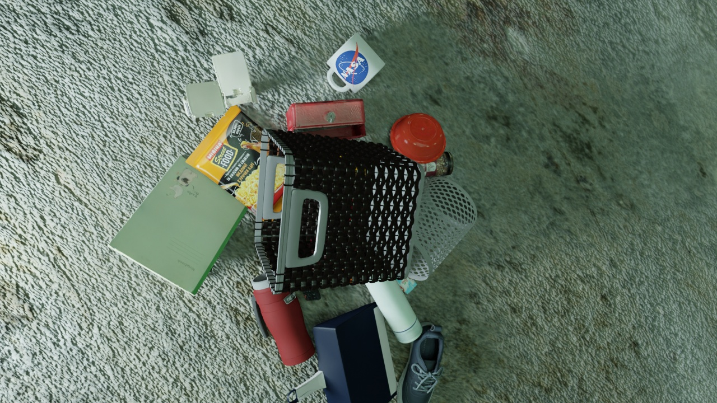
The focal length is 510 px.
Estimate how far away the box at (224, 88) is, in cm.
99.6
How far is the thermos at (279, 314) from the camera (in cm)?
112.4
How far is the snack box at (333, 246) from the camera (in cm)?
113.8
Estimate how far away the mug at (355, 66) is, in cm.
111.7
